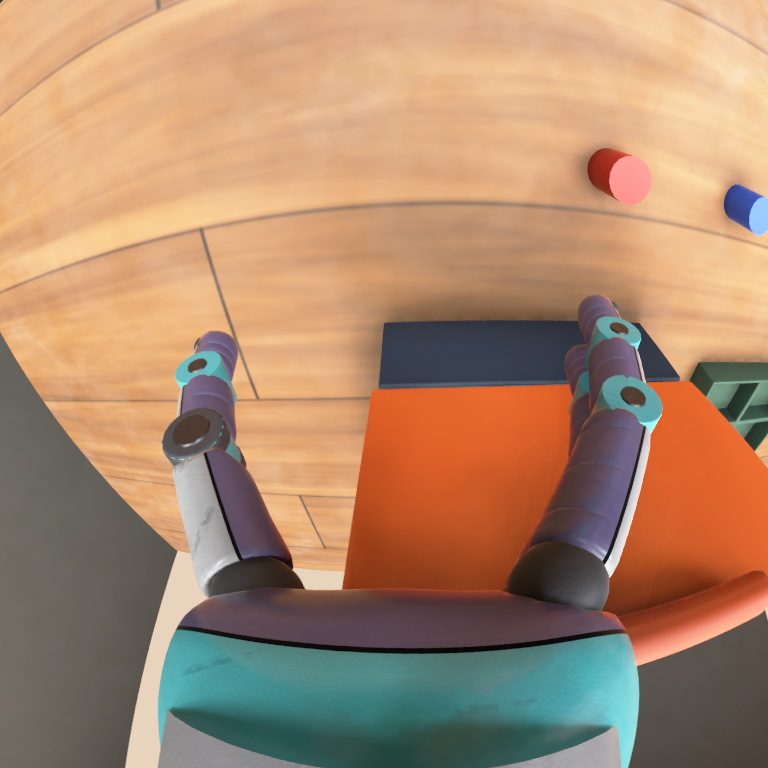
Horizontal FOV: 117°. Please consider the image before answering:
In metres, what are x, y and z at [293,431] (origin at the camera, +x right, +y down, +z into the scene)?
(-0.076, 0.040, 0.307)

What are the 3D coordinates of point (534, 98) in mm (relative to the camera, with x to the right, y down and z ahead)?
(75, -141, 138)

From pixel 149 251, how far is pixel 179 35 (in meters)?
0.137

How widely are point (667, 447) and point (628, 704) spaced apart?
0.443ft

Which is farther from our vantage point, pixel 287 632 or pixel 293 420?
pixel 293 420

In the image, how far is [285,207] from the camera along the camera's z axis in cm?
18.5

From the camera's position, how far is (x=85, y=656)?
1.128m

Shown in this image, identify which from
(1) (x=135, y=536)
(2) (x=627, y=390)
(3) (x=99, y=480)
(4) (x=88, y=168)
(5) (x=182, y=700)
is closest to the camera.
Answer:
(5) (x=182, y=700)

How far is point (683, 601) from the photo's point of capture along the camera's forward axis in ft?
0.202

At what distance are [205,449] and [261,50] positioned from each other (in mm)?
186

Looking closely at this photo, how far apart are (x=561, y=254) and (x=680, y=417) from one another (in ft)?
0.371

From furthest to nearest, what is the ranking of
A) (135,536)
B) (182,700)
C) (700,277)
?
(135,536) > (700,277) > (182,700)

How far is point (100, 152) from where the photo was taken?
0.152m

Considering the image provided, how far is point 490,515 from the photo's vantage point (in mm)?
112

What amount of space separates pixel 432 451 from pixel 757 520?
13.7cm

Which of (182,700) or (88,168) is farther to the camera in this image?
(88,168)

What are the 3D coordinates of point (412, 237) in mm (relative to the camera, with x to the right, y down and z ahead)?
(16, -80, 195)

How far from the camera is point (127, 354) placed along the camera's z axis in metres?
0.259

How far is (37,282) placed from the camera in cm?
21.0

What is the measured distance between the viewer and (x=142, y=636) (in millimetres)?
1620

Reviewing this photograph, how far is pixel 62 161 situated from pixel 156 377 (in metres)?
0.189

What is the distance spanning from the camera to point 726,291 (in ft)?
0.626

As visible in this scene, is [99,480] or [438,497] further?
[99,480]
